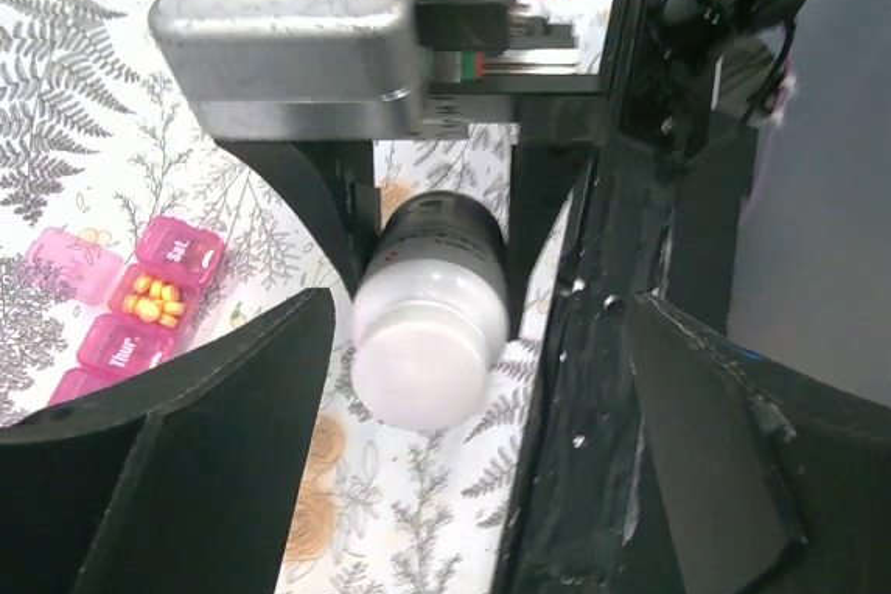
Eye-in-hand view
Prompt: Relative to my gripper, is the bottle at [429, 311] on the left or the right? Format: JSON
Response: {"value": "left"}

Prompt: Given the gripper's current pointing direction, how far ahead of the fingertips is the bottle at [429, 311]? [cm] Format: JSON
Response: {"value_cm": 0.9}

